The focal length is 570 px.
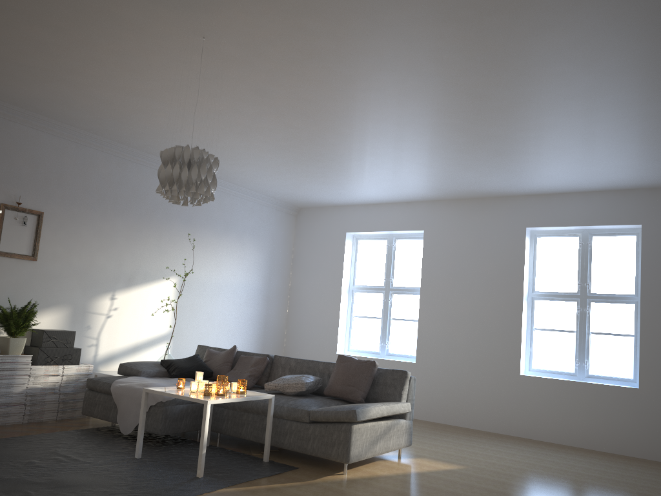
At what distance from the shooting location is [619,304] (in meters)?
6.31

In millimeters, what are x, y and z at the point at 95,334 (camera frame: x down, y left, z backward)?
(795, 2419, -5900)

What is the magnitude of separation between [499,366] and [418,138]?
306cm

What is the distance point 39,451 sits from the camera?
4.12m

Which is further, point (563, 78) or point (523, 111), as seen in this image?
point (523, 111)

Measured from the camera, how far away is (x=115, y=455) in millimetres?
4176

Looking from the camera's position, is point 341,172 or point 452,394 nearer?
point 341,172

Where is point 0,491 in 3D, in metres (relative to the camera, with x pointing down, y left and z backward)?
(1.31, 1.84, -3.20)

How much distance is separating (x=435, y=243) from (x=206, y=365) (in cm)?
333

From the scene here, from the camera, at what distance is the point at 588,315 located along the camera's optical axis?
21.2ft

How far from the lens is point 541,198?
6697 mm

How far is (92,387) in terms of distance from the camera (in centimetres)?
512

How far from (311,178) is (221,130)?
1.72m

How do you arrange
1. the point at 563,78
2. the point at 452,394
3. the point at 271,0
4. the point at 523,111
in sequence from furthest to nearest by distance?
the point at 452,394 → the point at 523,111 → the point at 563,78 → the point at 271,0

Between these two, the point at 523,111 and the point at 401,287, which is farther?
the point at 401,287

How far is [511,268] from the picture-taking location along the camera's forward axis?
6773mm

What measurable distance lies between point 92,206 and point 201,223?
1.50 meters

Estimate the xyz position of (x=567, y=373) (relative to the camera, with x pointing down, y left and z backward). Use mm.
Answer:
(1319, -2686, -6480)

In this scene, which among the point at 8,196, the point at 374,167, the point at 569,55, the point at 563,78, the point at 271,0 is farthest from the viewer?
the point at 374,167

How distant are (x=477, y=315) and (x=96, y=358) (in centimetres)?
432

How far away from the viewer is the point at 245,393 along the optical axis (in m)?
4.34

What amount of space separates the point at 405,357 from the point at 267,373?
2.54 m

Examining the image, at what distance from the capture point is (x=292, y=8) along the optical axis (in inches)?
124
